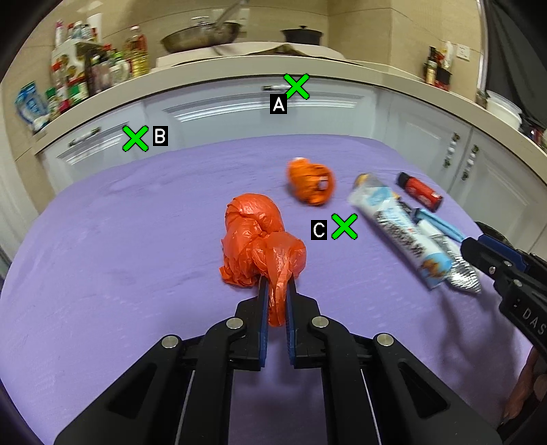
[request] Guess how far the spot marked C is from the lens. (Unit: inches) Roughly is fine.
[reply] ~8 inches
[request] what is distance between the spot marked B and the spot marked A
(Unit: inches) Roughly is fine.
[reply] ~19 inches
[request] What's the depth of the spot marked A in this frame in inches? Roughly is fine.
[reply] ~20 inches
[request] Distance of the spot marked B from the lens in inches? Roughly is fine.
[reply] ~18 inches
